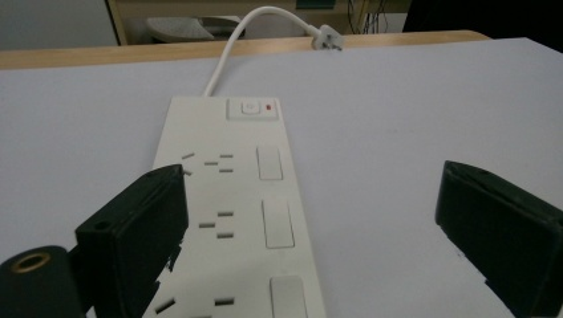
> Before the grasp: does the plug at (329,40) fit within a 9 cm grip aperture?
yep
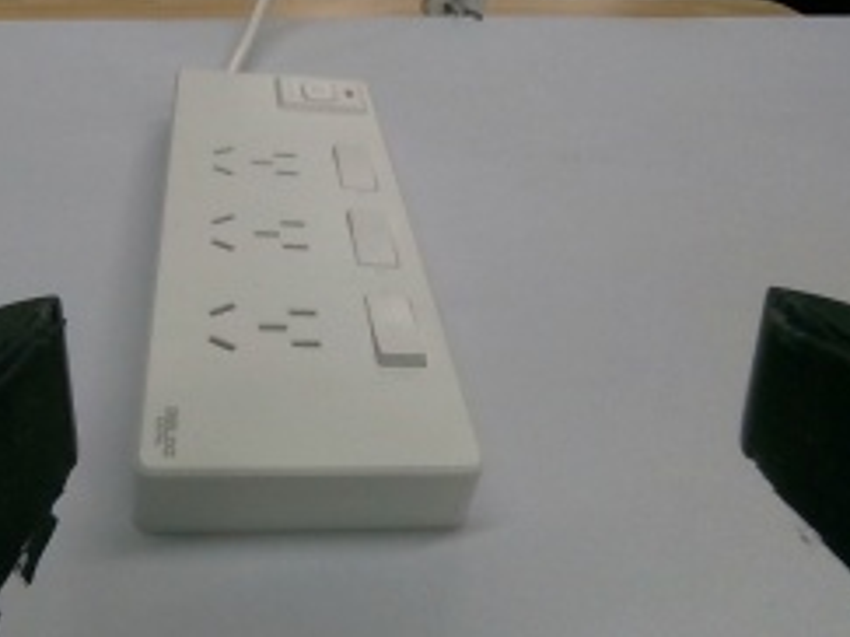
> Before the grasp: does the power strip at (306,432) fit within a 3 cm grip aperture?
nope
